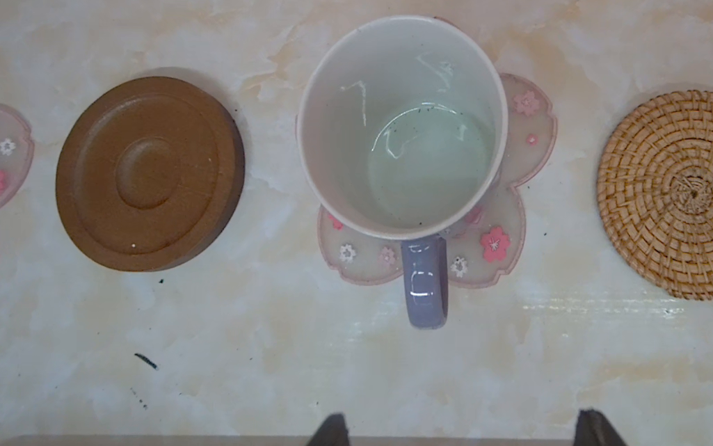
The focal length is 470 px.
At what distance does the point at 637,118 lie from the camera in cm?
23.5

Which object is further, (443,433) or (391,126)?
(391,126)

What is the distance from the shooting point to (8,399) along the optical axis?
323 millimetres

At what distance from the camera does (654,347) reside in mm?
228

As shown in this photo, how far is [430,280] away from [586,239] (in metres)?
0.11

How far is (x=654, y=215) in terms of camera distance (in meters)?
0.23

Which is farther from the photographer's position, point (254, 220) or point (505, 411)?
point (254, 220)

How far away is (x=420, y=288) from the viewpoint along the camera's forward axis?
194 mm

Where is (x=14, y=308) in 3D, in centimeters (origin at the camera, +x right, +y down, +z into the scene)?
(-19.3, 4.4, 33.0)

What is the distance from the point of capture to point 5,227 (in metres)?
0.34

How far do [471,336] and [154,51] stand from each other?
10.21 inches

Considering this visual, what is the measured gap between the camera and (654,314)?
229 mm

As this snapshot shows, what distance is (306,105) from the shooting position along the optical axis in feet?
0.65

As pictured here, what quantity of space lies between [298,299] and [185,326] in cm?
6.7

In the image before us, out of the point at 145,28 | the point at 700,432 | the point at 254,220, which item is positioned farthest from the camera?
the point at 145,28

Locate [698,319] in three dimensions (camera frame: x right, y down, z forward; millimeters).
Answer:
(183, 49, 223)

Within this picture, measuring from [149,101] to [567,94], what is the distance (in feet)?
0.83

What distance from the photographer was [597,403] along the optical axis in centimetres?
23.4

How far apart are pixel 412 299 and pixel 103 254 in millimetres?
198

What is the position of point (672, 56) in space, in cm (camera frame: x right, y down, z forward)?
(18.6, -9.2, 23.8)

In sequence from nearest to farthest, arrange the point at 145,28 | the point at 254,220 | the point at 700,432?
1. the point at 700,432
2. the point at 254,220
3. the point at 145,28

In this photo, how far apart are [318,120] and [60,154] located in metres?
0.19

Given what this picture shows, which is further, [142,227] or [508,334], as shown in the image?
[142,227]
